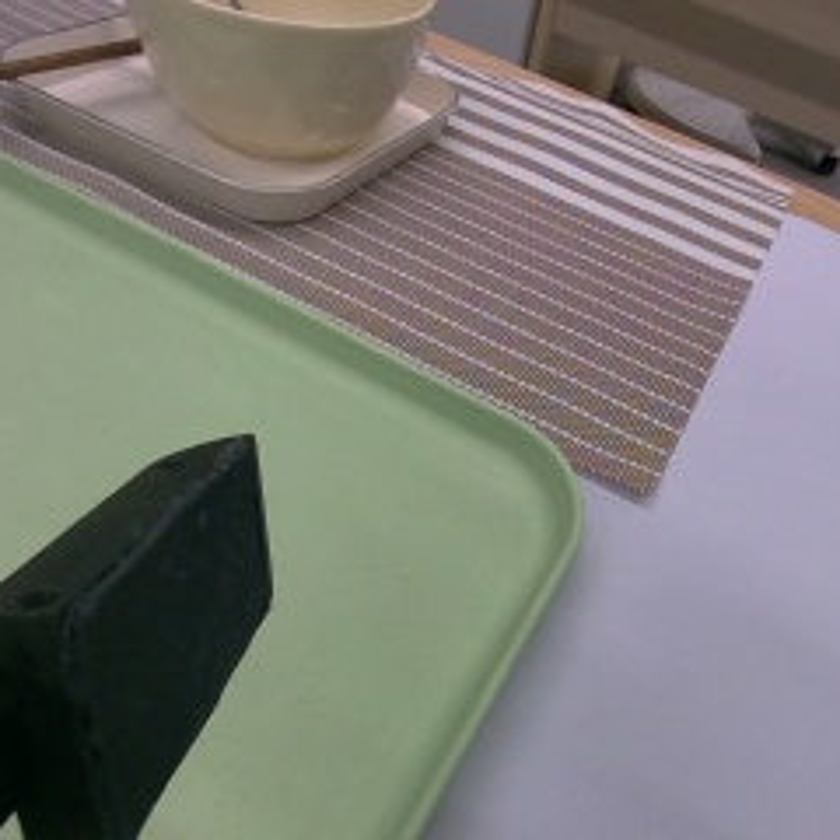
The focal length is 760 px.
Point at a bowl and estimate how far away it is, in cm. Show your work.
Location: (281, 71)
Opposite edges: (159, 78), (407, 78)
Apparent size = 407 - 159 = 248 px
Actual size ≈ 9.4 cm
Distance from the camera = focal length · actual size / apparent size = 760 · 9.4 / 248 = 28.8 cm
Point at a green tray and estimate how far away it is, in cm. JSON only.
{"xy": [33, 348], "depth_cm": 21.6}
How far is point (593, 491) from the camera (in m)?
0.230
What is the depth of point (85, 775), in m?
0.060
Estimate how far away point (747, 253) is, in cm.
35.7
